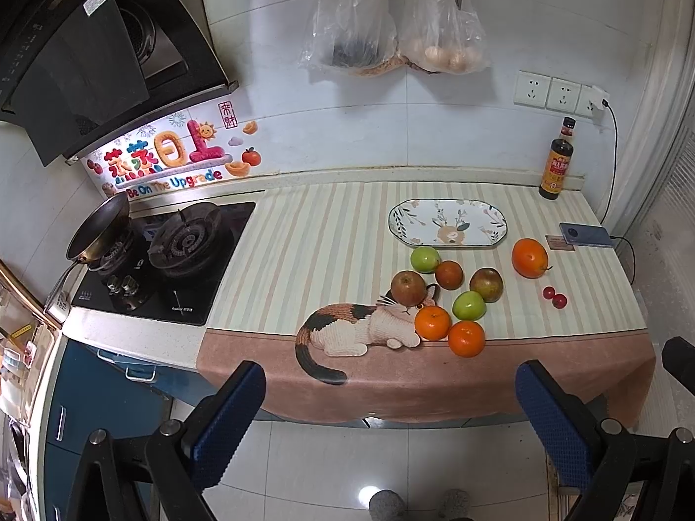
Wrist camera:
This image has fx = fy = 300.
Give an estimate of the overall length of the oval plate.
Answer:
Around 11.0 inches long.
